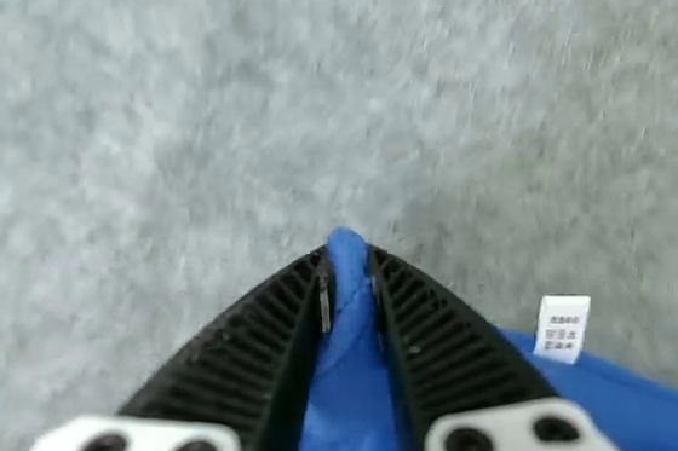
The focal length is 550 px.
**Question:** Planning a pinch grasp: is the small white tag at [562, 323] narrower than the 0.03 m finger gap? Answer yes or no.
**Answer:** yes

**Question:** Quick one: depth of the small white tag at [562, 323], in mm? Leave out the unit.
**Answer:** 175

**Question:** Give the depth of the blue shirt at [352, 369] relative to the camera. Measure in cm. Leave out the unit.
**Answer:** 12.4

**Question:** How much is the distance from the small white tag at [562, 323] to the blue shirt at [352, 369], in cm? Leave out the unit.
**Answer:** 8.2

